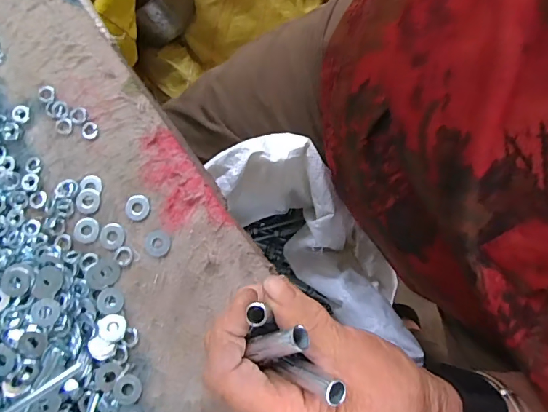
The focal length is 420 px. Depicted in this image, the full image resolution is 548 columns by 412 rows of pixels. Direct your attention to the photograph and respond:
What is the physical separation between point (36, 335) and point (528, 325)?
0.292 meters

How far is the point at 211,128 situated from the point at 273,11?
36.7 centimetres

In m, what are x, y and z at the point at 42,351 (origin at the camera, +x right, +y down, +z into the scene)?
(-0.154, 0.096, 0.273)

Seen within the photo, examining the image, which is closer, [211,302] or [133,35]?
[211,302]

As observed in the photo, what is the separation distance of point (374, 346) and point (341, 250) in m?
0.310

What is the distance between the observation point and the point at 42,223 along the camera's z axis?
0.304m

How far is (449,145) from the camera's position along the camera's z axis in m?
0.202

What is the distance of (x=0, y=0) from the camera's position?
335mm

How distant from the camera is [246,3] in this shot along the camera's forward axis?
72.5 cm

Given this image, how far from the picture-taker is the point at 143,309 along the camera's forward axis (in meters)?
0.296

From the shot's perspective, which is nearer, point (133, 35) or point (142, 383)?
point (142, 383)

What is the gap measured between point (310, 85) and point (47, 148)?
0.251 meters

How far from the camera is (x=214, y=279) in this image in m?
0.300

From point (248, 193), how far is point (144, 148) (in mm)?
140

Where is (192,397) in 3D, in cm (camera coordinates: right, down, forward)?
(-5.5, 12.9, 28.1)

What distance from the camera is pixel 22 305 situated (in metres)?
0.277

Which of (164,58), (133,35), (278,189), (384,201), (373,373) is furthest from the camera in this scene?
(164,58)

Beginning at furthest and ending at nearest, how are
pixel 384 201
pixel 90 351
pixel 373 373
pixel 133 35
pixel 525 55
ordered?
pixel 133 35
pixel 384 201
pixel 90 351
pixel 373 373
pixel 525 55

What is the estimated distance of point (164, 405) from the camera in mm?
280

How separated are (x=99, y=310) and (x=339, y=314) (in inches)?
11.16

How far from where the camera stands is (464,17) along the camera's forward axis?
192 millimetres

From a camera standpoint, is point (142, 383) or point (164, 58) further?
point (164, 58)

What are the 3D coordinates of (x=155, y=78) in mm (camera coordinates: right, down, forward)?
(-222, -237, 767)
